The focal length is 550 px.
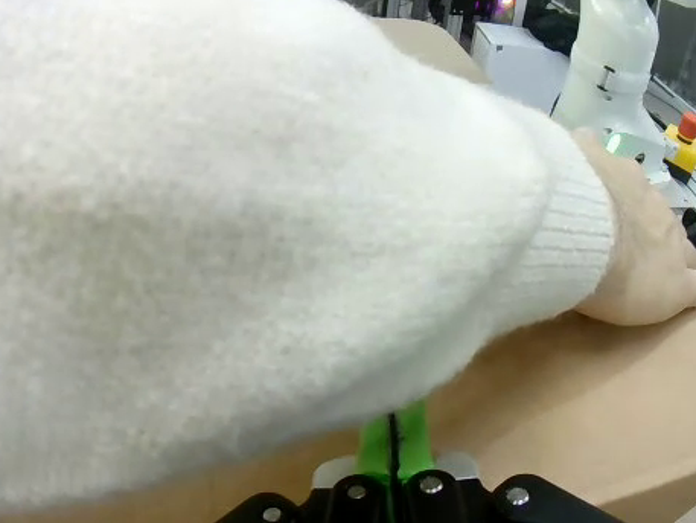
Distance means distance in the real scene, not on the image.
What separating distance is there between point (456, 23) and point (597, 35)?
1583 mm

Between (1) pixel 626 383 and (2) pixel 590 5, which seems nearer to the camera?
(1) pixel 626 383

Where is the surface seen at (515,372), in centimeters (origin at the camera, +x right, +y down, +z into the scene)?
(5.9, 3.9, 18.6)

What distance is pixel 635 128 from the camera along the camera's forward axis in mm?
670

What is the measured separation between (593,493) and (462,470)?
0.071 metres

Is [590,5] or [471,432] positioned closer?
[471,432]

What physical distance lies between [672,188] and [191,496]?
804mm

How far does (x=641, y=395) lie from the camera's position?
0.180m

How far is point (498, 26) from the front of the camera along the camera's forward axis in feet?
6.566

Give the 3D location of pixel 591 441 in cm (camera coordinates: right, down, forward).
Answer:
(8.1, 6.0, 16.6)

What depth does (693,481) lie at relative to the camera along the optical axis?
0.163m

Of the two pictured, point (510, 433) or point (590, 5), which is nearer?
point (510, 433)

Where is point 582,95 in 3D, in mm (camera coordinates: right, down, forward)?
(305, -216, 653)

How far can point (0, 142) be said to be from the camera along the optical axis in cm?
5.7

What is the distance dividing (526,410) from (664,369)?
0.067m

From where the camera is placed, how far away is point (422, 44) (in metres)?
0.675

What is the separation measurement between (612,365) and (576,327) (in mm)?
22

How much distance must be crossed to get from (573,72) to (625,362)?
0.583 meters

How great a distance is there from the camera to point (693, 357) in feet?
0.639

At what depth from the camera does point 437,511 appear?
3.75 inches

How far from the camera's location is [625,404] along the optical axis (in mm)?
177
